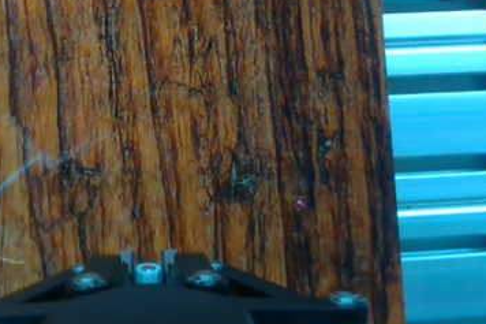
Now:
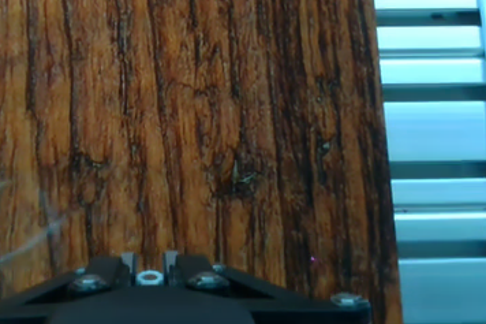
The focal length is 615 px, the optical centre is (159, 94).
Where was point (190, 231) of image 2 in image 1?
[188, 237]
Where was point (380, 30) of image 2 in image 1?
[386, 18]
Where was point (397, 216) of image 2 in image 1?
[401, 213]
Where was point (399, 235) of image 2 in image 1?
[402, 233]
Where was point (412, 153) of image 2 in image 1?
[417, 148]
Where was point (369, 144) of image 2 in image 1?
[373, 140]
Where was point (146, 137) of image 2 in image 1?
[140, 141]
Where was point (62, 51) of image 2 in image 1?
[46, 51]
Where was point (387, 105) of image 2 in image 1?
[392, 99]
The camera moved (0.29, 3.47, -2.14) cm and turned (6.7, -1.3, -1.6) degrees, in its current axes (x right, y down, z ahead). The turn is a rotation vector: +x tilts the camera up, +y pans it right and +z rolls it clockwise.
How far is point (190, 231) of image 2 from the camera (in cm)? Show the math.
In image 1: (188, 237)
Lens distortion: small
Without the rotation = (188, 237) rotated by (-6.7, 1.3, 1.6) degrees = (198, 317)
Shift in y = 317 - 231 = 86 px
Pixels from centre = 317 - 94 = 223 px
Depth = (focal length * move down - pixels from centre * move ahead) / shift = (615 * 3.47 - 223 * (-2.14)) / 86 = (2134.05 - (-477.22)) / 86 = 2611.27 / 86 = 30.4 cm
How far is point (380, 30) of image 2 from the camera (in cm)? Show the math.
In image 1: (386, 18)
Lens distortion: small
Without the rotation = (386, 18) rotated by (-6.7, 1.3, 1.6) degrees = (401, 97)
Shift in y = 97 - 30 = 67 px
Pixels from centre = 97 - 94 = 3 px
Depth = (focal length * move down - pixels from centre * move ahead) / shift = (615 * 3.47 - 3 * (-2.14)) / 67 = (2134.05 - (-6.42)) / 67 = 2140.47 / 67 = 31.9 cm
